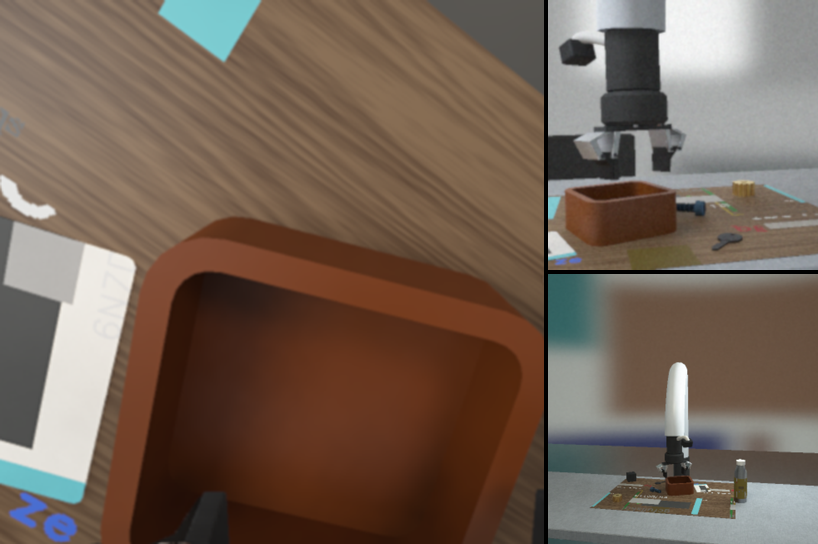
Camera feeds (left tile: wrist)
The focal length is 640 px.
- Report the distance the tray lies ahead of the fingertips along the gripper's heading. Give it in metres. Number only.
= 0.055
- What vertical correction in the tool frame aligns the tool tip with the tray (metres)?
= up: 0.013
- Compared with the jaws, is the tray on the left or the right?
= left
